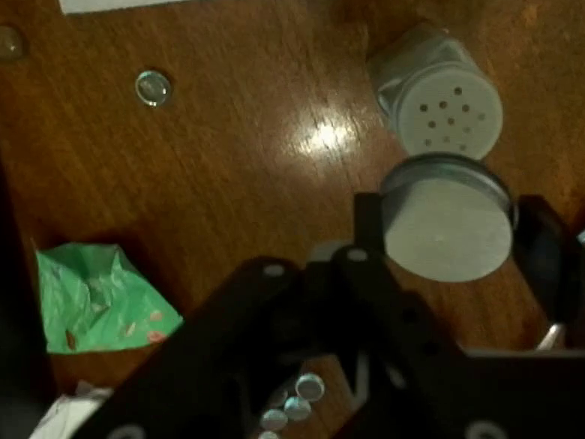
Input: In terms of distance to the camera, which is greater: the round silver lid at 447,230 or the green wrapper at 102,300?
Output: the green wrapper
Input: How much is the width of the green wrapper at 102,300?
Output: 73 mm
